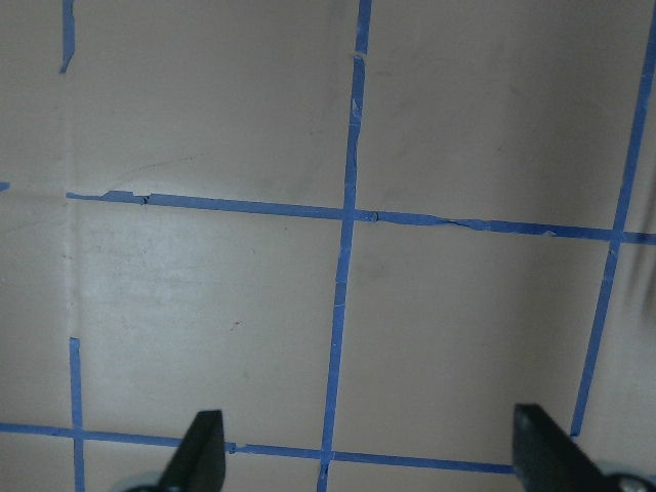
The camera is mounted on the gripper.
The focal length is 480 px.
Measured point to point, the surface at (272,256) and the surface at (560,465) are 33.6 centimetres apart.
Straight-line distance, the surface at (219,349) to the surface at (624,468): 41.4 centimetres.
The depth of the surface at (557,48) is 39.0 centimetres.
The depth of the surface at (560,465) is 11.4 centimetres.
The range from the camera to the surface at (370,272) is 43.1 centimetres.
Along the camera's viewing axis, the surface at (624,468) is 46.7 centimetres out.
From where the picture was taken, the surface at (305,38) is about 39.2 centimetres away.
